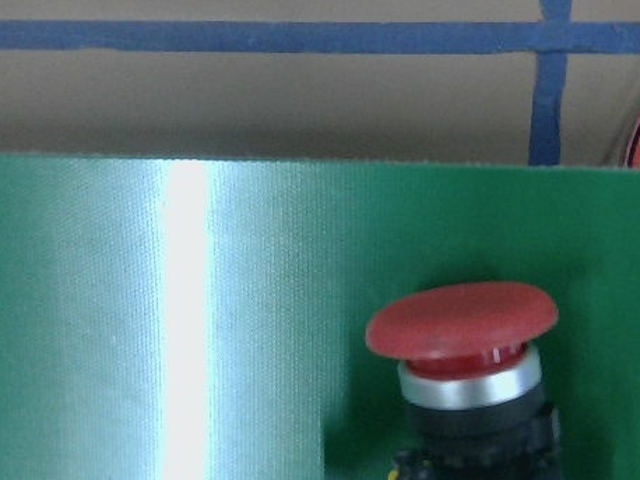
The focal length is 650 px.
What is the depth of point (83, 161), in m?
0.161
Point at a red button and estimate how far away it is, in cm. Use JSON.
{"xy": [467, 331], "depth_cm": 13.4}
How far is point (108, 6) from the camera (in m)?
0.227
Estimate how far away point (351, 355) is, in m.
0.161
